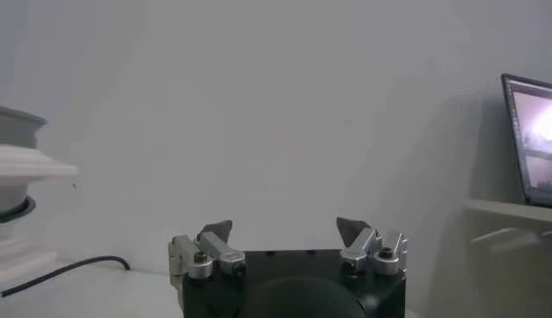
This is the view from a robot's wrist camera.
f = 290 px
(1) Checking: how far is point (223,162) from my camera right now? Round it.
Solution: ~51 cm
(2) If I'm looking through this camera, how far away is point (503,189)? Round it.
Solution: ~57 cm
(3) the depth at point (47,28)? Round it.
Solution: ~48 cm
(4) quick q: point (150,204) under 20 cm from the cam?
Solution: no
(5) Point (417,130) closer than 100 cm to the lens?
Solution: yes
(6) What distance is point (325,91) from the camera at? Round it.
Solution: ~53 cm
